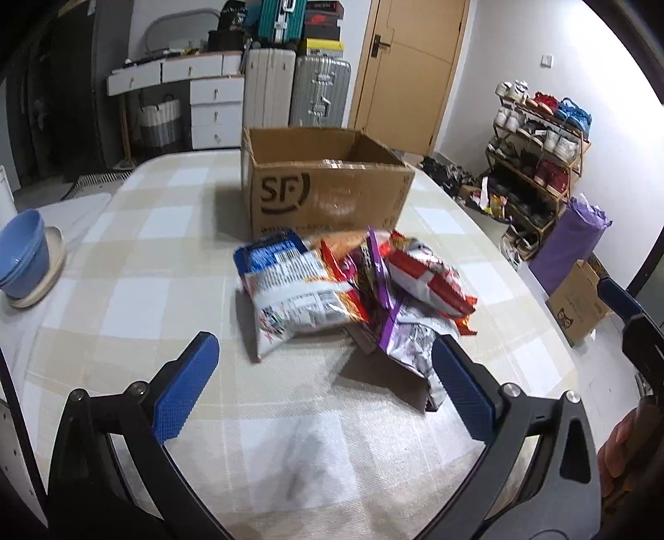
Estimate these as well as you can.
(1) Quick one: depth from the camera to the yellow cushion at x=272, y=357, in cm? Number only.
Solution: Not found
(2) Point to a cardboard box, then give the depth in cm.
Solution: x=328, y=187, 35.9 centimeters
